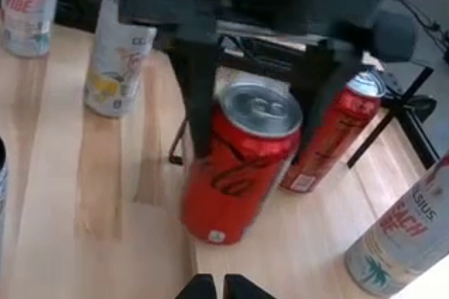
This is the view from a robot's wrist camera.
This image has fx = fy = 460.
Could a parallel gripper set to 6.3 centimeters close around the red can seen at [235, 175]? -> Yes
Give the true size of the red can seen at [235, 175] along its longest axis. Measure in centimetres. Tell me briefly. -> It measures roughly 11.6 centimeters.
